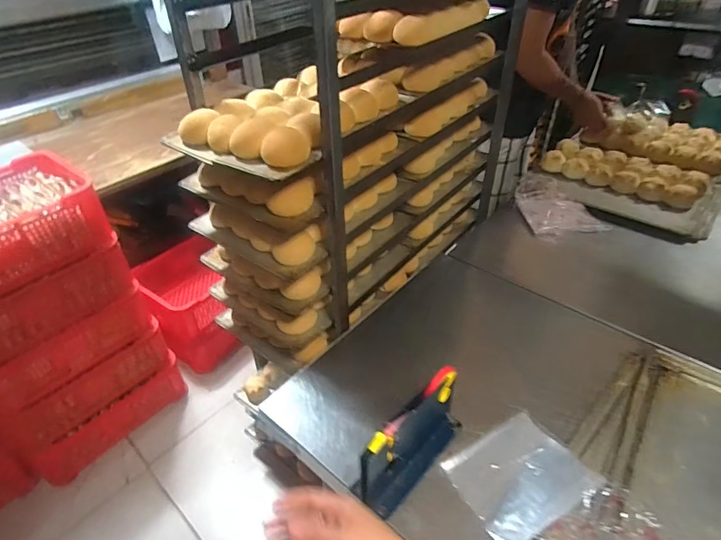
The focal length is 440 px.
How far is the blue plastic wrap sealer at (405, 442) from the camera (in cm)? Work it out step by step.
Endpoints: (457, 371), (356, 496)
Actual size ≈ 24.1 cm
Apparent size = √((457 − 356)² + (496 − 371)²) = 161 px
Distance = focal length × actual size ÷ apparent size = 440 × 24.1 ÷ 161 = 65.9 cm
